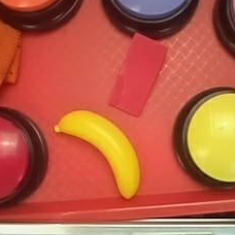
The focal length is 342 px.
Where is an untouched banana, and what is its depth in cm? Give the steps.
Pixel: (104, 148)
Edge pixels: (69, 112), (140, 181)
Size in the image = sqrt((140 - 69)^2 + (181 - 112)^2) = 99 px
Actual size ≈ 8.3 cm
Depth = focal length * actual size / size in the image = 342 * 8.3 / 99 = 28.7 cm
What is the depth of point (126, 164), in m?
0.280
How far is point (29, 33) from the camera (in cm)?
29.7
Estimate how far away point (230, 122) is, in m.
0.267
